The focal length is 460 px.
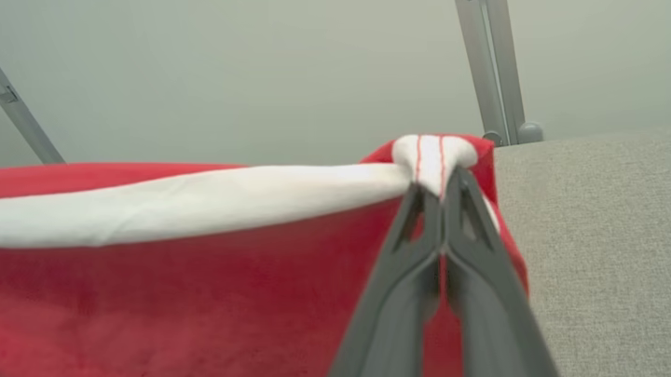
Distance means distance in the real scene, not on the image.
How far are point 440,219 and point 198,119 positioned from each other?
37.21 inches

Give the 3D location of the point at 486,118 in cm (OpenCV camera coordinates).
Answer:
(25.8, -12.0, 75.6)

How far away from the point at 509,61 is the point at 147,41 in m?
0.66

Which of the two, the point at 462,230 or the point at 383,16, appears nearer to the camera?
the point at 462,230

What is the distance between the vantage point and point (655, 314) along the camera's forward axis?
24.6 centimetres

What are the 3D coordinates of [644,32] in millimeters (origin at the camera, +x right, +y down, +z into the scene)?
(451, -229, 587)

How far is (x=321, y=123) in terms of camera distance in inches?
34.53

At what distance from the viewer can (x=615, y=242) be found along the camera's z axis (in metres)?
0.30

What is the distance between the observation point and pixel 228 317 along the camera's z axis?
0.18 m

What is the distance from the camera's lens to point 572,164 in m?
0.40

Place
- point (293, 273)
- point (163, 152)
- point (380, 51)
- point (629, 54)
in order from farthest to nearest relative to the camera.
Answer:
point (163, 152) → point (380, 51) → point (629, 54) → point (293, 273)

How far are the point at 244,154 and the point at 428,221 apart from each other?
92.5cm

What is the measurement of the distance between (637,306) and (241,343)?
8.88 inches

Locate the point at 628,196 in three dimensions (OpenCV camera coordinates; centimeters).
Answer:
(23.2, 0.9, 33.2)

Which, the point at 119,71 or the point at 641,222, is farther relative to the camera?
the point at 119,71

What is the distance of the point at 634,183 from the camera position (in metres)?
0.34

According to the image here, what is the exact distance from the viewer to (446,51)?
2.333ft

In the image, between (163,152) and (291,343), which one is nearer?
(291,343)

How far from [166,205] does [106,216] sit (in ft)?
0.07

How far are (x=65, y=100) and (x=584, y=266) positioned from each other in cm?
109.7

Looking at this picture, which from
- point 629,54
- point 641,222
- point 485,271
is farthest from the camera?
point 629,54

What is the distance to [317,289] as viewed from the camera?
0.523ft

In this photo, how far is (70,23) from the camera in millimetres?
945
